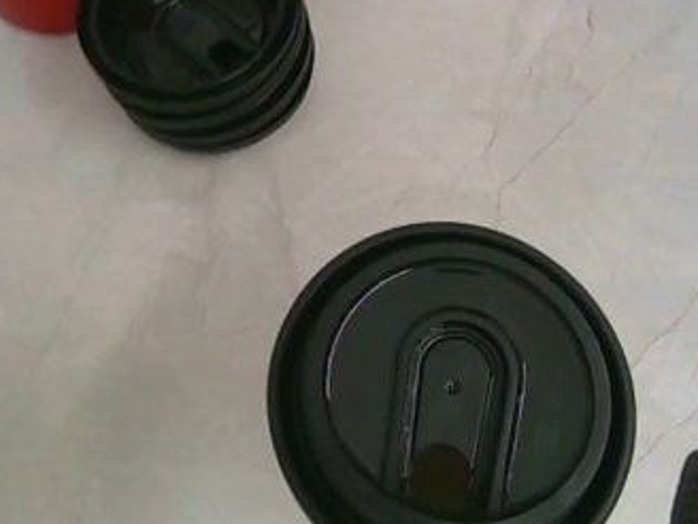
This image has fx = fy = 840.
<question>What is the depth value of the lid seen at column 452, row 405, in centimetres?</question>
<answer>21cm</answer>
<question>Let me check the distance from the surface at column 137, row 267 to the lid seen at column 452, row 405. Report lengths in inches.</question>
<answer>7in</answer>
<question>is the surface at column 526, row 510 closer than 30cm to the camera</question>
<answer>Yes</answer>
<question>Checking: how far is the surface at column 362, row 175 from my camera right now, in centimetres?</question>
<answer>36cm</answer>
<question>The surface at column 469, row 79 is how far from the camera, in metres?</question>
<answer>0.37m</answer>
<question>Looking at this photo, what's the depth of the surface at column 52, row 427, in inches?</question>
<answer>13in</answer>
